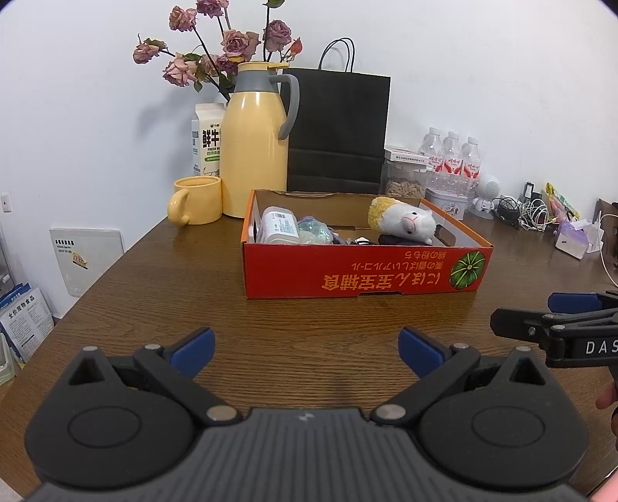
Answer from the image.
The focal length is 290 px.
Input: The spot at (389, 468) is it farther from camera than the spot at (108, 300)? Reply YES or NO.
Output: NO
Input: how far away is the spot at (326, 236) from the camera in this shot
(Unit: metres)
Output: 0.368 metres
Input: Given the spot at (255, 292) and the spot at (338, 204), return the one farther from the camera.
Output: the spot at (338, 204)
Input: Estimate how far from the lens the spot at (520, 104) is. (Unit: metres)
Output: 0.628 metres
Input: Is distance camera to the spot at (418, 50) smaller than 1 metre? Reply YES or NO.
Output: YES
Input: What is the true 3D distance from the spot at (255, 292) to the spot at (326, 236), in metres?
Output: 0.118 metres
